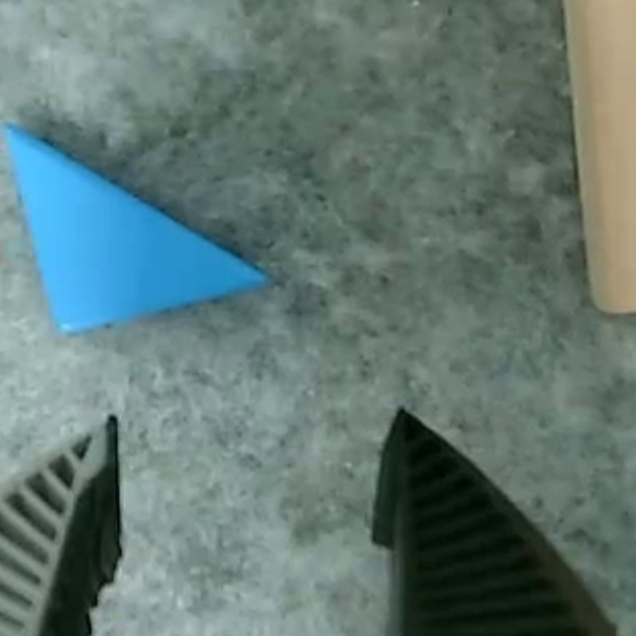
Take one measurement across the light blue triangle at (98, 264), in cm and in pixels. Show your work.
Actual size ≈ 2.4 cm
Edges: (61, 328), (137, 199)
Size in the image = √((137 - 61)² + (328 - 199)²) = 150 px
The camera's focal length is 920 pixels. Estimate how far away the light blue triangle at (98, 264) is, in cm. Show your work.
Depth = focal length × actual size / size in the image = 920 × 2.4 / 150 = 14.7 cm
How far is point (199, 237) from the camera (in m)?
0.142
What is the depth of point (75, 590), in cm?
9.8
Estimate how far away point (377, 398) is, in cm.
15.2
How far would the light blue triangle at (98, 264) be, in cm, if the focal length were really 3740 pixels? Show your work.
Depth = focal length × actual size / size in the image = 3740 × 2.4 / 150 = 59.8 cm
